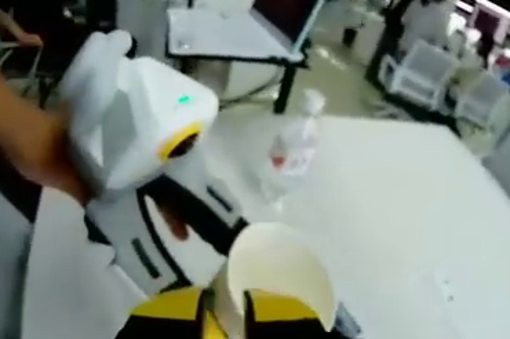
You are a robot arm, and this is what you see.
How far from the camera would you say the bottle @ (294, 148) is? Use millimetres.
~374 millimetres

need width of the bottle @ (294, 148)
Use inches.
~2.2 inches

